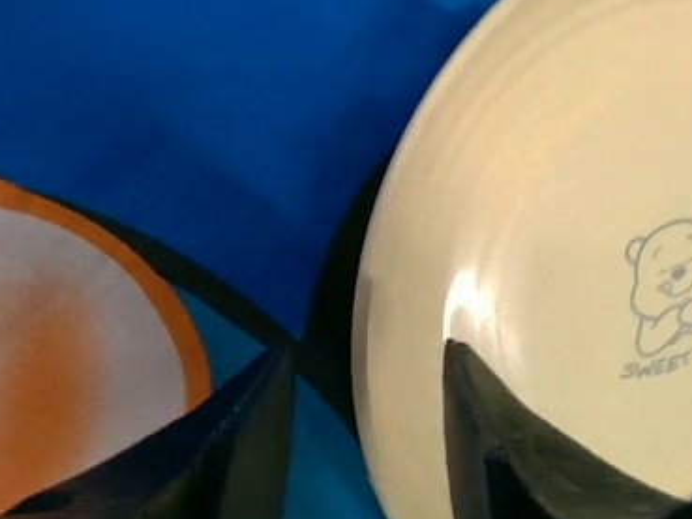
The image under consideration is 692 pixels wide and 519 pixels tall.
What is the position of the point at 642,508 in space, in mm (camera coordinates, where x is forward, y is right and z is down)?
(66, 27, 23)

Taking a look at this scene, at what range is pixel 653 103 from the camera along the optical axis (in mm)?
185

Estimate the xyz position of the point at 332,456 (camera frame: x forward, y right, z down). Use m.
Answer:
(0.189, -0.003, 0.050)

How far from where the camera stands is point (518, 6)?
0.497 feet

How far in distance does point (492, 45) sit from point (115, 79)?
7.9 centimetres

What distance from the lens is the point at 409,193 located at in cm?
16.1

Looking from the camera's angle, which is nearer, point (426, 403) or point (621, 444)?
point (426, 403)

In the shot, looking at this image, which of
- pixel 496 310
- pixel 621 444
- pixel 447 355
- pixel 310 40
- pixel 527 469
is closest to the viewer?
pixel 527 469

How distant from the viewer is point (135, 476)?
0.083 meters

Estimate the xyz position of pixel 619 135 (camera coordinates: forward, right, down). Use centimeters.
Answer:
(18.4, 7.0, -3.2)

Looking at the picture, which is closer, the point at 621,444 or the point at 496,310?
the point at 496,310

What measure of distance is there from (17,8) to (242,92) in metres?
0.046

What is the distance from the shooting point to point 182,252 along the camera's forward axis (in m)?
0.167

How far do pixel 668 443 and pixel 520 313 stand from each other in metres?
0.069

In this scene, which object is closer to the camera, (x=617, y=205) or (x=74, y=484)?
(x=74, y=484)

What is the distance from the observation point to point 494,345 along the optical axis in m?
0.189

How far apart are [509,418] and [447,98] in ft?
0.250

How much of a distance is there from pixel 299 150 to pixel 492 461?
3.96 inches

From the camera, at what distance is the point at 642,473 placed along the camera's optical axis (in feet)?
0.697

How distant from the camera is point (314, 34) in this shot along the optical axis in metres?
0.164

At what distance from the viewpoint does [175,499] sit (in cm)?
7.5

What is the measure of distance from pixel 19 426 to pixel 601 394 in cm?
14.7

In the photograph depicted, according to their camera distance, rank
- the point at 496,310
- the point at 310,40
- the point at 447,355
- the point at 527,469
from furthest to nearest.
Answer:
1. the point at 496,310
2. the point at 310,40
3. the point at 447,355
4. the point at 527,469
